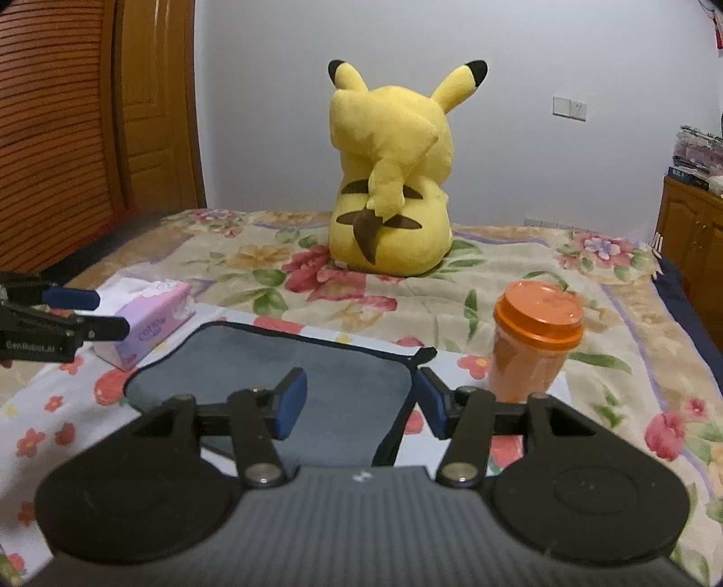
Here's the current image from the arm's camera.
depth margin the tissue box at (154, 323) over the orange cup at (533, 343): 16.0 centimetres.
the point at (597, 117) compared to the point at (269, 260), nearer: The point at (269, 260).
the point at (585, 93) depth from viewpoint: 104.3 centimetres.
